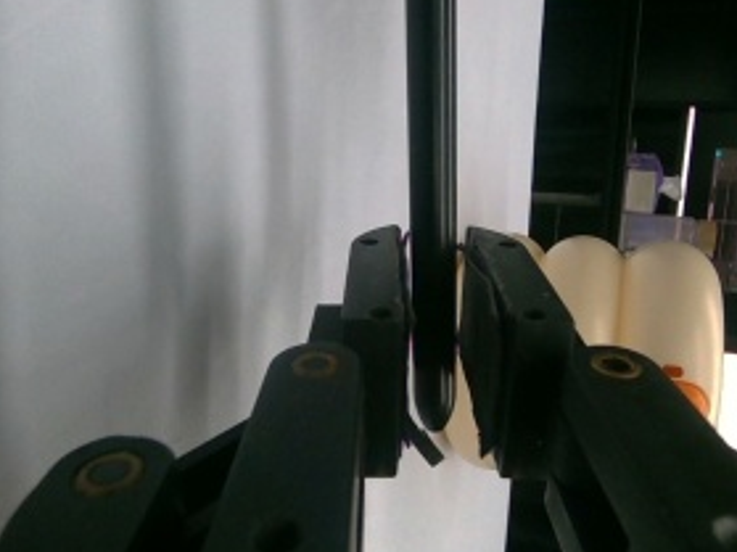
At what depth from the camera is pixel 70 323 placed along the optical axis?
0.076 metres

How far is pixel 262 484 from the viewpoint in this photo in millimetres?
52

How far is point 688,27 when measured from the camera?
1.376m

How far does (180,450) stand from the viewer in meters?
0.098

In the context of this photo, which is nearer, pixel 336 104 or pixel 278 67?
pixel 278 67

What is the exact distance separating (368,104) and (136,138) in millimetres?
80

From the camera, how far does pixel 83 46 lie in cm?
7.3

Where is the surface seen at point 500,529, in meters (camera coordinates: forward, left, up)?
(0.415, -0.096, -0.183)

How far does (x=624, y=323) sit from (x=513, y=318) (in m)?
0.140

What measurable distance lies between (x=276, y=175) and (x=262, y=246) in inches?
0.58

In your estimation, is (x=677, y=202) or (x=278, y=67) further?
(x=677, y=202)

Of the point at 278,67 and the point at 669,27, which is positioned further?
the point at 669,27

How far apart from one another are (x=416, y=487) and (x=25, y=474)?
0.165 metres

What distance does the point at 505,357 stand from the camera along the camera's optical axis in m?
0.077

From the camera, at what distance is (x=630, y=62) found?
41.53 inches

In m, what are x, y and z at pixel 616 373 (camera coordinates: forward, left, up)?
(0.069, -0.030, -0.012)

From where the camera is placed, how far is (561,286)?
0.208 meters

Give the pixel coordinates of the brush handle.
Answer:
(429, 80)
